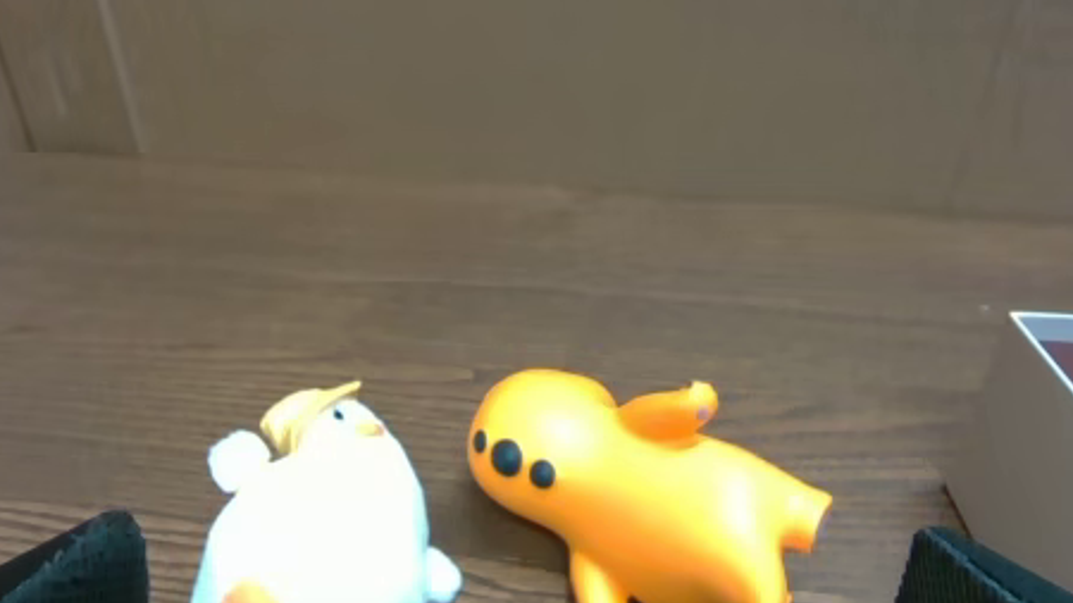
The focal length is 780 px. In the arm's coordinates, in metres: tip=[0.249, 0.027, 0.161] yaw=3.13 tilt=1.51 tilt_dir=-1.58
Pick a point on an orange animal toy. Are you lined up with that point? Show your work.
Orange animal toy: at (659, 504)
Where the gripper would land, going straight down: below the image
Offset right in the image ≈ 0.047 m
Offset up in the image ≈ 0.125 m
Image right, in the arm's axes = (cos(yaw), sin(yaw)) = (cos(3.13), sin(3.13)) = (-1.000, 0.012)
Image up, in the arm's axes = (-sin(yaw), cos(yaw)) = (-0.012, -1.000)
Move = offset right × image right + offset up × image up = 0.047 × (-1.000, 0.012) + 0.125 × (-0.012, -1.000) = (-0.049, -0.124) m
Target = tip + move = (0.249, 0.027) + (-0.049, -0.124) = (0.200, -0.097) m
Length of the move = √((-0.049)² + (-0.124)²) = 0.133 m
Lined up (within 0.02 m)? 0.133 ≥ 0.02, so no
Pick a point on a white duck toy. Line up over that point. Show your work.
White duck toy: at (325, 549)
Where the gripper would land, going straight down: below the image
Offset right in the image ≈ -0.058 m
Offset up in the image ≈ 0.094 m
Image right, in the arm's axes = (cos(yaw), sin(yaw)) = (cos(3.13), sin(3.13)) = (-1.000, 0.012)
Image up, in the arm's axes = (-sin(yaw), cos(yaw)) = (-0.012, -1.000)
Move = offset right × image right + offset up × image up = -0.058 × (-1.000, 0.012) + 0.094 × (-0.012, -1.000) = (0.057, -0.095) m
Target = tip + move = (0.249, 0.027) + (0.057, -0.095) = (0.306, -0.068) m
Length of the move = √(0.057² + (-0.095)²) = 0.111 m
Lined up to begin with (within 0.02 m)? 0.111 ≥ 0.02, so no
